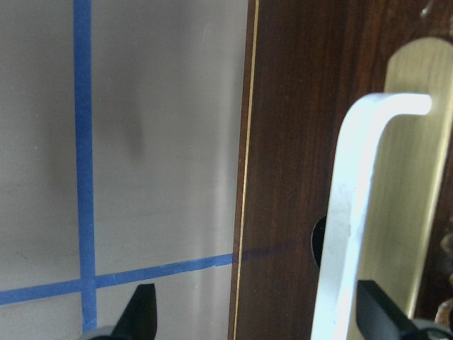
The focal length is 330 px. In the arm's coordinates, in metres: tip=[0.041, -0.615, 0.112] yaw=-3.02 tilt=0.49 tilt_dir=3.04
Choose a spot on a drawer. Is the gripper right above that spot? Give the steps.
Drawer: at (283, 142)
Where the gripper would land: (177, 216)
Error right in the picture ≈ 0.057 m
Error up in the picture ≈ 0.062 m
Picture right, in the arm's axes = (cos(yaw), sin(yaw)) = (cos(-3.02), sin(-3.02)) = (-0.993, -0.121)
Picture up, in the arm's axes = (-sin(yaw), cos(yaw)) = (0.121, -0.993)
Move = error right · picture right + error up · picture up = 0.057 · (-0.993, -0.121) + 0.062 · (0.121, -0.993) = (-0.049, -0.068) m
New position = tip + move = (0.041, -0.615) + (-0.049, -0.068) = (-0.008, -0.683) m
Distance to move = √((-0.049)² + (-0.068)²) = 0.084 m
Lined up (within 0.02 m)? 0.084 ≥ 0.02, so no
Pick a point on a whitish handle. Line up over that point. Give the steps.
Whitish handle: at (342, 212)
Where the gripper would land: (177, 216)
Error right in the picture ≈ 0.015 m
Error up in the picture ≈ 0.050 m
Picture right, in the arm's axes = (cos(yaw), sin(yaw)) = (cos(-3.02), sin(-3.02)) = (-0.993, -0.121)
Picture up, in the arm's axes = (-sin(yaw), cos(yaw)) = (0.121, -0.993)
Move = error right · picture right + error up · picture up = 0.015 · (-0.993, -0.121) + 0.050 · (0.121, -0.993) = (-0.009, -0.051) m
New position = tip + move = (0.041, -0.615) + (-0.009, -0.051) = (0.032, -0.666) m
Distance to move = √((-0.009)² + (-0.051)²) = 0.052 m
Lined up before moving (within 0.02 m)? 0.052 ≥ 0.02, so no
